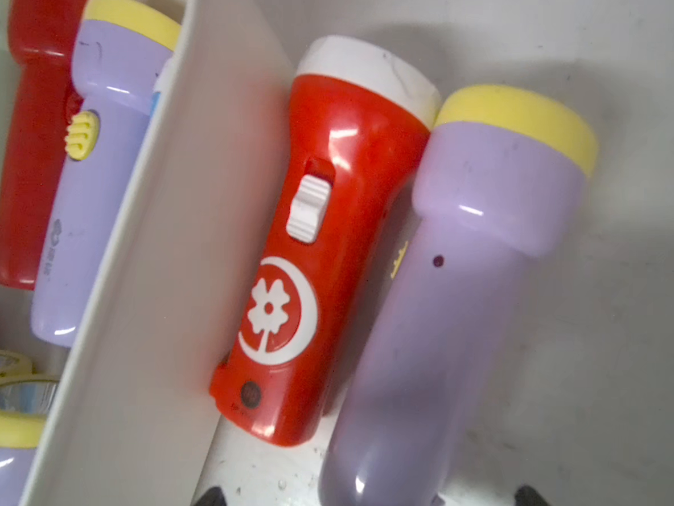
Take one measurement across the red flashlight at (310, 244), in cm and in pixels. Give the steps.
Physical size ~ 11.2 cm
Opposite edges: (244, 428), (382, 49)
Size in pixels = sqrt((382 - 244)**2 + (428 - 49)**2) = 403 px
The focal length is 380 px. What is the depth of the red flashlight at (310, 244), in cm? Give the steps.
Depth = focal length * physical size / size in pixels = 380 * 11.2 / 403 = 10.6 cm
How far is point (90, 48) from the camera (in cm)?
13.6
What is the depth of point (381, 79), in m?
0.104
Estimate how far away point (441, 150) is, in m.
0.100
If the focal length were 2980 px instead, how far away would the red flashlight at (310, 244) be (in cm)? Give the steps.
Depth = focal length * physical size / size in pixels = 2980 * 11.2 / 403 = 82.8 cm
